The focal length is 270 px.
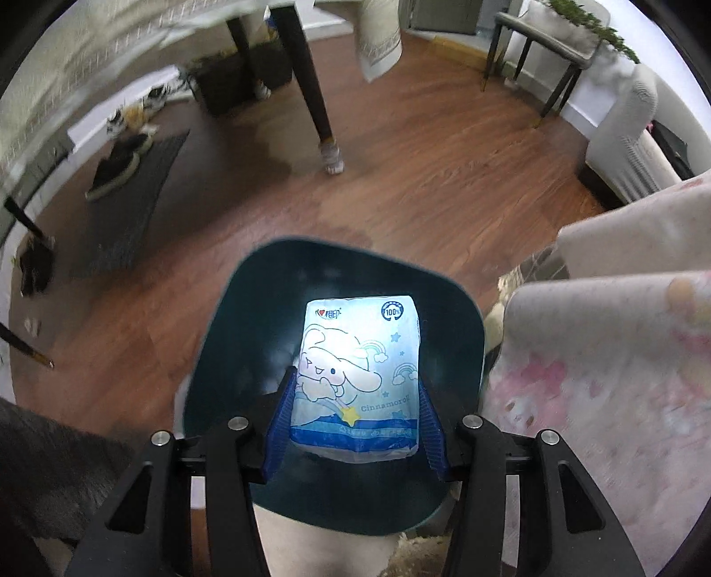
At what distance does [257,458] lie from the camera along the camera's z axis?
63mm

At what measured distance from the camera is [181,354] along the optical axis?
46.5 cm

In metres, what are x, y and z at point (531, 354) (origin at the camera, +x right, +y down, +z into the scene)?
(0.110, 0.034, 0.142)

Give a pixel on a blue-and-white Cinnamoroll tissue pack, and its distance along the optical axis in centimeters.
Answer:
(360, 369), 11.0 centimeters

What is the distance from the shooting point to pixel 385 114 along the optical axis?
0.725 m

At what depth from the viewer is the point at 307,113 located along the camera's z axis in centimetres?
71.9

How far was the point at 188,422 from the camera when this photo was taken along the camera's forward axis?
0.574 ft

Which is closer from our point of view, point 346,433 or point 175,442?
point 175,442

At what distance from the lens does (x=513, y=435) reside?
2.79 inches

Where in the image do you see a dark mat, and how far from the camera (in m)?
(129, 209), 0.590 m

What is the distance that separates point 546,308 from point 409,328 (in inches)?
3.55

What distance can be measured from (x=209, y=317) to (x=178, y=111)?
100.5 cm

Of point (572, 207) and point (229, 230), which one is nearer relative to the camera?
point (229, 230)

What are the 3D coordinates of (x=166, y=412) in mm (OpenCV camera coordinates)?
(-383, 231, 423)

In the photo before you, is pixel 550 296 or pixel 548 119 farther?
pixel 548 119

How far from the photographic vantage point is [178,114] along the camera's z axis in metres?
0.764

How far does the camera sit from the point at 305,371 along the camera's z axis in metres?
0.114

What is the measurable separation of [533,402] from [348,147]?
28.56 inches

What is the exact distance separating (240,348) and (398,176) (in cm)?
55.7
